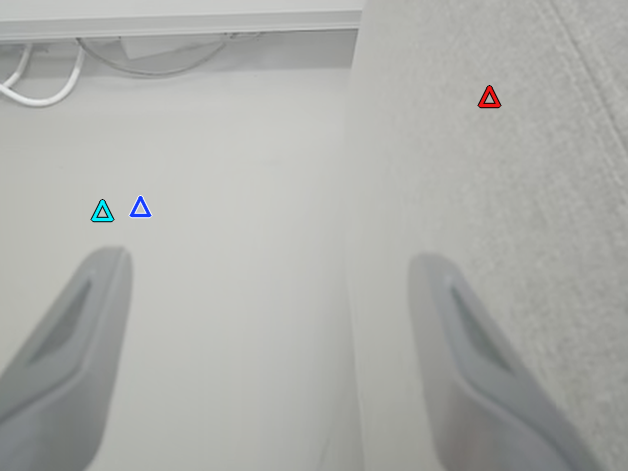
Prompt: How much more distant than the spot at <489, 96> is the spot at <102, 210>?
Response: About 386 millimeters.

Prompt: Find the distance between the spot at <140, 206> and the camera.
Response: About 608 millimeters.

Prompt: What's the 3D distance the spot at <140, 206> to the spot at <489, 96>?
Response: About 443 millimeters.

